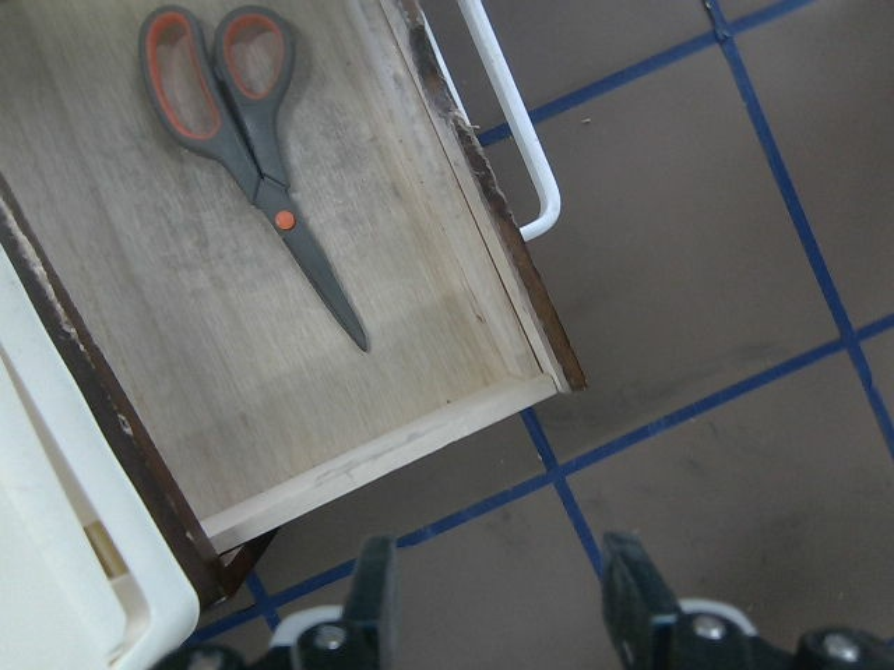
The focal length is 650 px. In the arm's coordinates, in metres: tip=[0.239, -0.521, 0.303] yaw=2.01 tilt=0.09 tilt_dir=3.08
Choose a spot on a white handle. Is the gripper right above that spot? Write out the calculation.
White handle: at (510, 101)
Where the gripper would land: (453, 404)
Gap right in the picture: about 0.028 m
Gap up in the picture: about 0.173 m
Picture right, in the arm's axes = (cos(yaw), sin(yaw)) = (cos(2.01), sin(2.01)) = (-0.425, 0.905)
Picture up, in the arm's axes = (-sin(yaw), cos(yaw)) = (-0.905, -0.425)
Move = gap right * picture right + gap up * picture up = 0.028 * (-0.425, 0.905) + 0.173 * (-0.905, -0.425) = (-0.168, -0.048) m
Goal = tip + move = (0.239, -0.521) + (-0.168, -0.048) = (0.071, -0.569) m
Length of the move = sqrt((-0.168)^2 + (-0.048)^2) = 0.175 m
Lined up (within 0.02 m)? 0.175 >= 0.02, so no
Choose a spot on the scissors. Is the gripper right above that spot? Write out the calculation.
Scissors: at (218, 105)
Where the gripper would land: (453, 404)
Gap right in the picture: about -0.120 m
Gap up in the picture: about 0.175 m
Picture right, in the arm's axes = (cos(yaw), sin(yaw)) = (cos(2.01), sin(2.01)) = (-0.425, 0.905)
Picture up, in the arm's axes = (-sin(yaw), cos(yaw)) = (-0.905, -0.425)
Move = gap right * picture right + gap up * picture up = -0.120 * (-0.425, 0.905) + 0.175 * (-0.905, -0.425) = (-0.107, -0.183) m
Goal = tip + move = (0.239, -0.521) + (-0.107, -0.183) = (0.132, -0.704) m
Length of the move = sqrt((-0.107)^2 + (-0.183)^2) = 0.212 m
Lined up (within 0.02 m)? 0.212 >= 0.02, so no
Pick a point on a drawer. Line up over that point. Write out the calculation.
Drawer: at (243, 415)
Where the gripper would land: (453, 404)
Gap right in the picture: about -0.116 m
Gap up in the picture: about 0.015 m
Picture right, in the arm's axes = (cos(yaw), sin(yaw)) = (cos(2.01), sin(2.01)) = (-0.425, 0.905)
Picture up, in the arm's axes = (-sin(yaw), cos(yaw)) = (-0.905, -0.425)
Move = gap right * picture right + gap up * picture up = -0.116 * (-0.425, 0.905) + 0.015 * (-0.905, -0.425) = (0.036, -0.111) m
Goal = tip + move = (0.239, -0.521) + (0.036, -0.111) = (0.275, -0.632) m
Length of the move = sqrt(0.036^2 + (-0.111)^2) = 0.117 m
Lined up before moving (within 0.02 m)? 0.117 >= 0.02, so no
